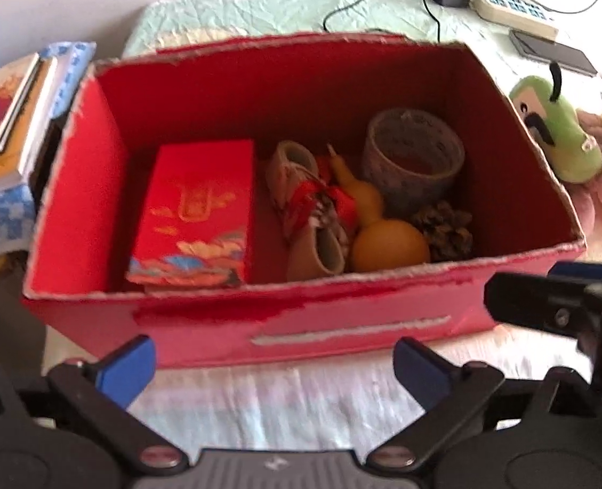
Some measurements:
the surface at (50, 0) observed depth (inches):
19.4
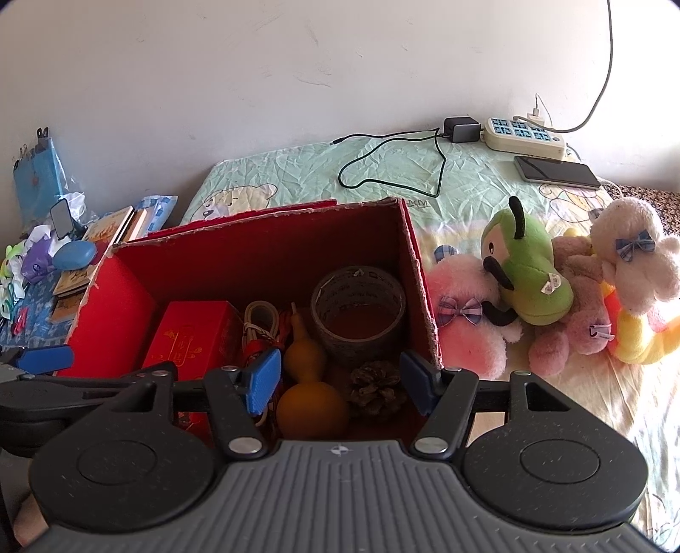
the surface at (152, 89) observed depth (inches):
19.3
